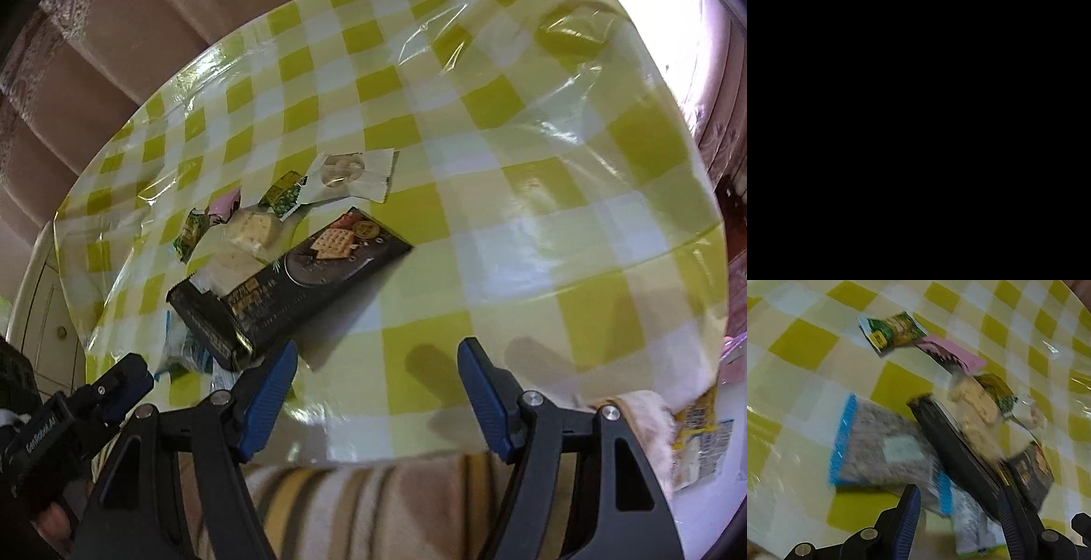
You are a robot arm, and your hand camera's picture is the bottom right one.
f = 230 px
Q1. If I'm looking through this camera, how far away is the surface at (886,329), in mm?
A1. Roughly 239 mm.

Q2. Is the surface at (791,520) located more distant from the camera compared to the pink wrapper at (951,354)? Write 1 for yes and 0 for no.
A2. 0

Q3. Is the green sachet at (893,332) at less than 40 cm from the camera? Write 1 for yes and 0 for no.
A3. 1

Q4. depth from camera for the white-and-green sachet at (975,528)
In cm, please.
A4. Roughly 16.5 cm.

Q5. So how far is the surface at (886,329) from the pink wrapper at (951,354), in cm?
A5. Roughly 7.9 cm.

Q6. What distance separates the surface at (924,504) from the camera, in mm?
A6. Roughly 165 mm.

